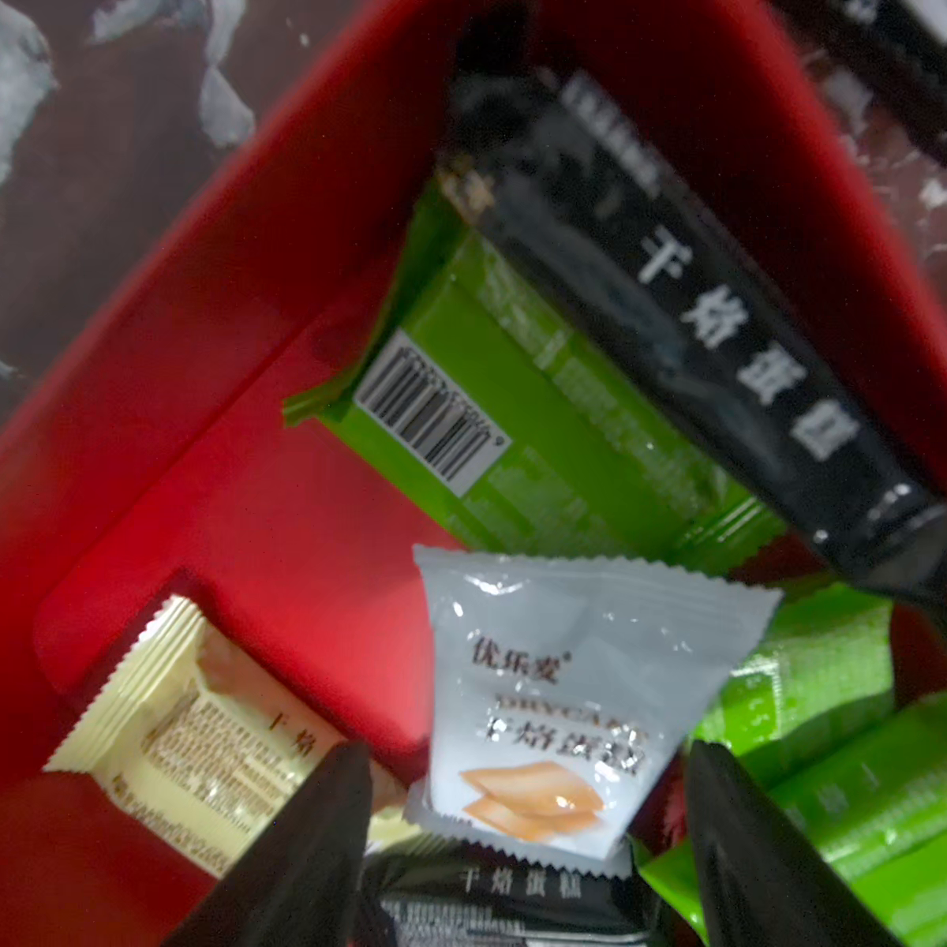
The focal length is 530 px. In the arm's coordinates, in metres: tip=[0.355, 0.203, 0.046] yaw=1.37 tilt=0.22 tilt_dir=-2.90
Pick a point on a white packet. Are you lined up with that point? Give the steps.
White packet: at (568, 690)
Where the gripper would land: (531, 742)
Error right in the image ≈ 0.007 m
Error up in the image ≈ 0.012 m
Image right, in the arm's axes = (cos(yaw), sin(yaw)) = (cos(1.37), sin(1.37)) = (0.199, 0.980)
Image up, in the arm's axes = (-sin(yaw), cos(yaw)) = (-0.980, 0.199)
Move = error right * image right + error up * image up = 0.007 * (0.199, 0.980) + 0.012 * (-0.980, 0.199) = (-0.010, 0.009) m
Goal = tip + move = (0.355, 0.203) + (-0.010, 0.009) = (0.345, 0.212) m
Distance to move = sqrt((-0.010)^2 + 0.009^2) = 0.013 m
Lined up (within 0.02 m)? 0.013 < 0.02, so yes
